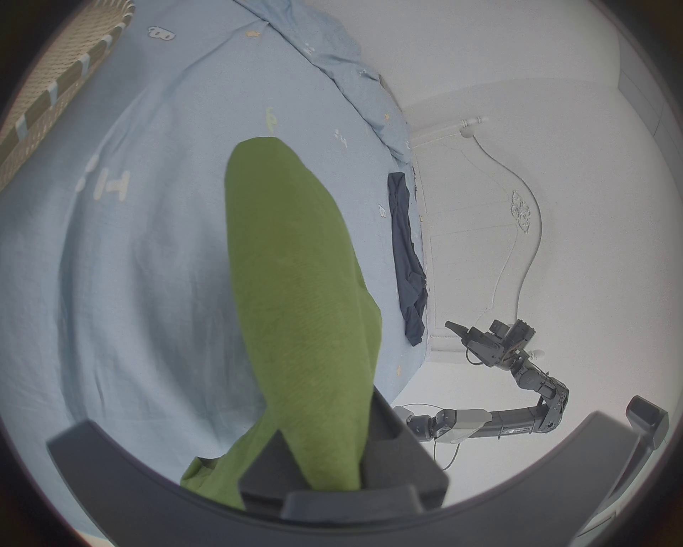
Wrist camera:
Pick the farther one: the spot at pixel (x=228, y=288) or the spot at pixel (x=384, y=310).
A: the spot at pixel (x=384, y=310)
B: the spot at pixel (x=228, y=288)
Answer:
A: the spot at pixel (x=384, y=310)
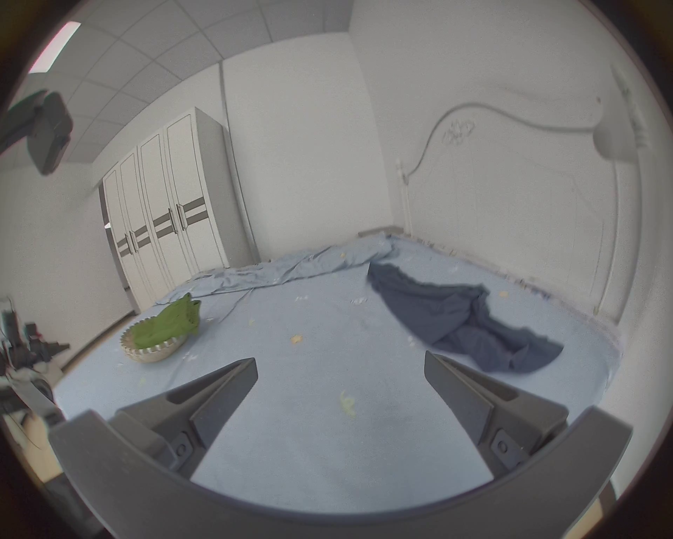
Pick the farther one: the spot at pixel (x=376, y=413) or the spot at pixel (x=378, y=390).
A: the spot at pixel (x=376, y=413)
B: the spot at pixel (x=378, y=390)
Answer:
B: the spot at pixel (x=378, y=390)
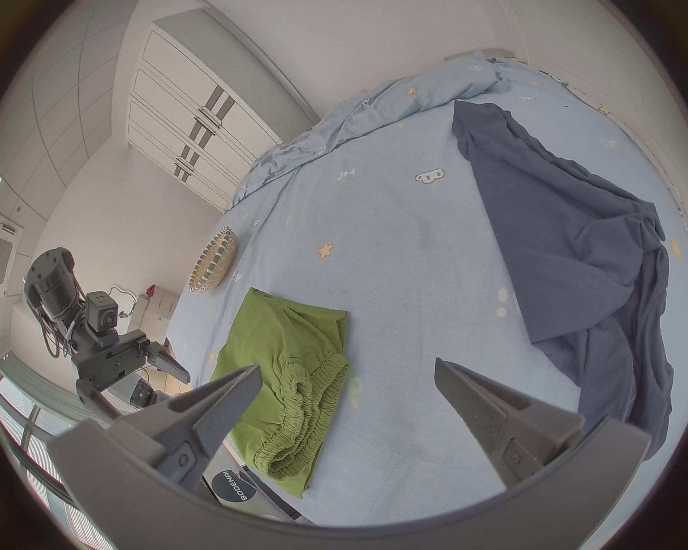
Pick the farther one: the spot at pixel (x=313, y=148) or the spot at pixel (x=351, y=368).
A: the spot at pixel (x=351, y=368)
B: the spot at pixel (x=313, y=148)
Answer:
B: the spot at pixel (x=313, y=148)
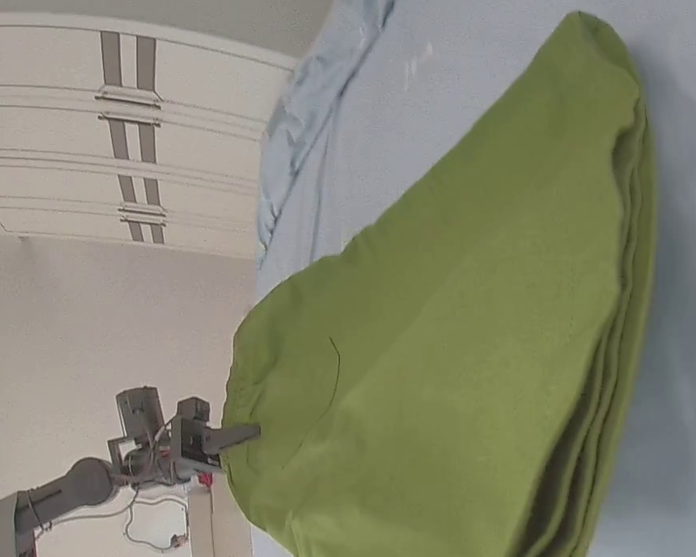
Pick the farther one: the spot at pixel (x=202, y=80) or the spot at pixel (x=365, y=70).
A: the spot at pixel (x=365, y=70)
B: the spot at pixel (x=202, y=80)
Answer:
B: the spot at pixel (x=202, y=80)
